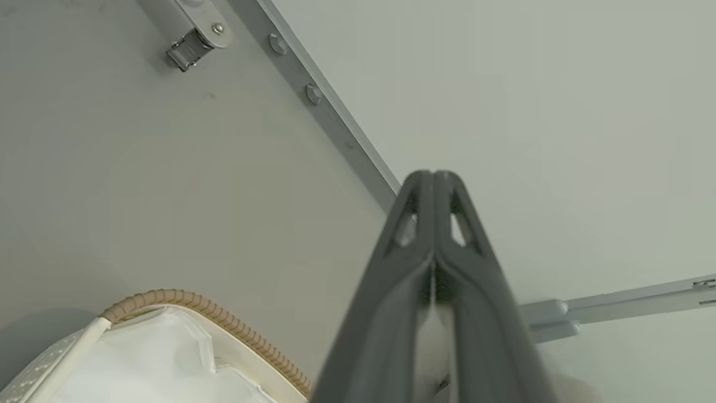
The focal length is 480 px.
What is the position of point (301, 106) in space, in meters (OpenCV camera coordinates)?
(-0.090, -0.157, 0.780)

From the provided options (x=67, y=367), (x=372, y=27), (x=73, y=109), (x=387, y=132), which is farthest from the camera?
(x=387, y=132)

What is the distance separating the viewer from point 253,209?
0.651 meters

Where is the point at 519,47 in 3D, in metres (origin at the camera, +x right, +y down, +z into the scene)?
(0.212, -0.202, 0.582)

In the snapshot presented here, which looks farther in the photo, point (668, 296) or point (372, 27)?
point (668, 296)

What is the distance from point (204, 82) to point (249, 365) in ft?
1.239

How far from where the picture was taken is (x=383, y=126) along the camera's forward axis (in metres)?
0.736

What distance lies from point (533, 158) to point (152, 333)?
0.539 m

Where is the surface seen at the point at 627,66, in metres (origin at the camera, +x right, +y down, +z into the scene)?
(0.344, -0.172, 0.548)

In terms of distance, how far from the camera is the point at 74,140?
0.498 m

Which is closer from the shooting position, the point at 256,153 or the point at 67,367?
the point at 67,367

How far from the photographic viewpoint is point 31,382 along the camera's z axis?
0.333 metres

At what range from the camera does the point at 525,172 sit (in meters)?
0.703

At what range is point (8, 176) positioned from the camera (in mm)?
448

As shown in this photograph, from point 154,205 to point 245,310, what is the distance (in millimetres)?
164

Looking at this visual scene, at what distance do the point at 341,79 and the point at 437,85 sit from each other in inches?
5.85

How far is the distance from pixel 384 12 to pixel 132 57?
313 mm

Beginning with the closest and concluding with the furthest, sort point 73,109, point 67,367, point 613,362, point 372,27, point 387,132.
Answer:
point 67,367
point 73,109
point 372,27
point 387,132
point 613,362

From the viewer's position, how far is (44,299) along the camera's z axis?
0.448 metres

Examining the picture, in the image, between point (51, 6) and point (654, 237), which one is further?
point (654, 237)

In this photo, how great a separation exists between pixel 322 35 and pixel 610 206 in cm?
50.7

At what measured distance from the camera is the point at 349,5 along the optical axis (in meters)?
0.624

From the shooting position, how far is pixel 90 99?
520 mm
